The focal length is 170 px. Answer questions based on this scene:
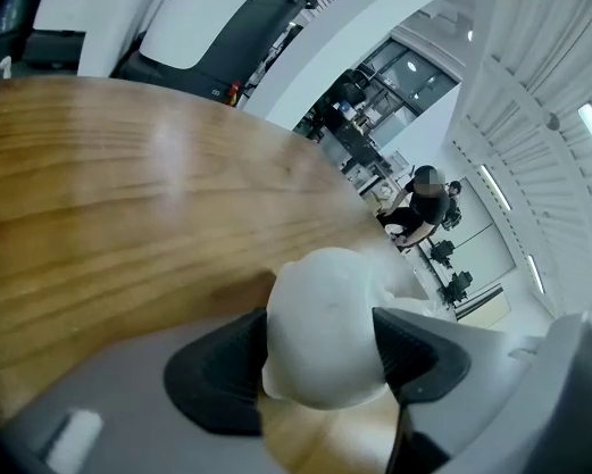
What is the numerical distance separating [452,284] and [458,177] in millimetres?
2983

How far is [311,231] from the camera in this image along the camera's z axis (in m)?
0.22

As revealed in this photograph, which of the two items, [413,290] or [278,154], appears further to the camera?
[413,290]

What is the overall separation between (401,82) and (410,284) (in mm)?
6955

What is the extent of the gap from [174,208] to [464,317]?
234.32 inches

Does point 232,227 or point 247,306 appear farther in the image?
point 232,227

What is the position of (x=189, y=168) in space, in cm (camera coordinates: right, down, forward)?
(-10.2, -6.2, 14.4)

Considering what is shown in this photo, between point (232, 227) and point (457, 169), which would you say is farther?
point (457, 169)

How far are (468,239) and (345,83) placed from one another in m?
4.95

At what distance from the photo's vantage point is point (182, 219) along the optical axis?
0.12 meters

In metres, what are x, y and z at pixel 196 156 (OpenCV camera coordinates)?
(-0.105, -0.081, 0.156)

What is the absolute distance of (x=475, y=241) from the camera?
3.21 meters

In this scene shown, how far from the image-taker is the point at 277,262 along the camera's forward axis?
15.5 cm

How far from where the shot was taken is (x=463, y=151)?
295.5cm

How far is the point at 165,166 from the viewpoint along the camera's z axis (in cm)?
12.8

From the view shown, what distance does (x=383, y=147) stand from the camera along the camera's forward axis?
470.3cm

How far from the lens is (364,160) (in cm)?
108.9
